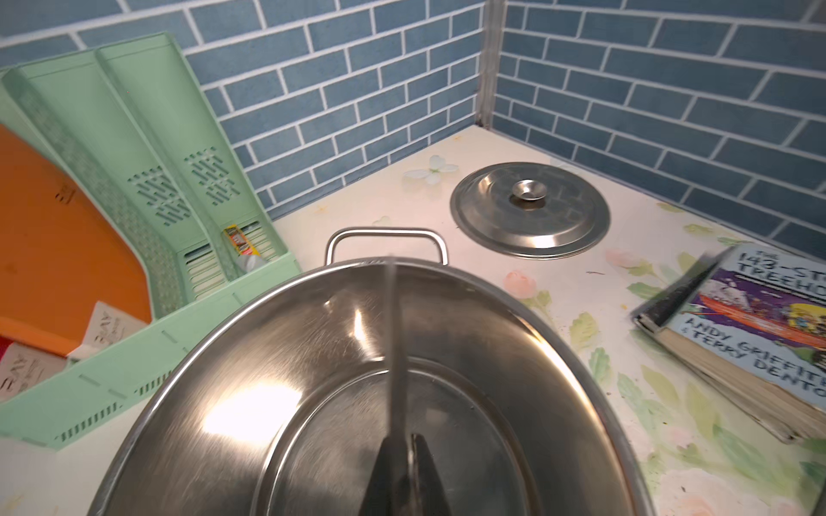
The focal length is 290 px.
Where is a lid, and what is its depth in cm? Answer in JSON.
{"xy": [526, 208], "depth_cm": 48.2}
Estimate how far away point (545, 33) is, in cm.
56.4
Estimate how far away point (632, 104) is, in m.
0.509
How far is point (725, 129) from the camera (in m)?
0.437
